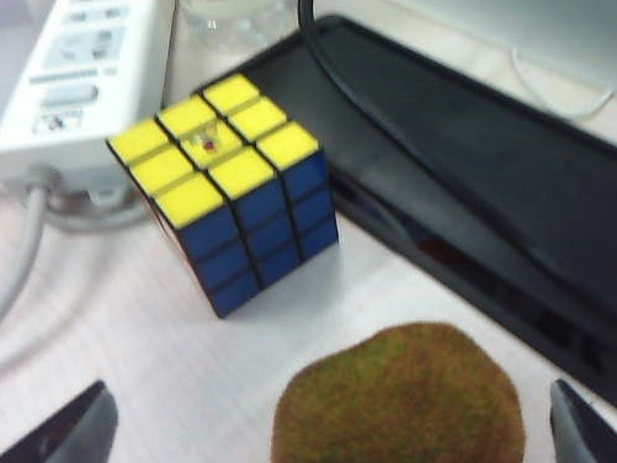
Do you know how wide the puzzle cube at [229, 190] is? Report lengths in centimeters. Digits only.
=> 5.7
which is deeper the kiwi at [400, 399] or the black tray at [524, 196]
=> black tray
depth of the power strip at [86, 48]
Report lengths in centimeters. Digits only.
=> 26.8
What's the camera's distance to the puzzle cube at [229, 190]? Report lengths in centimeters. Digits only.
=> 18.2
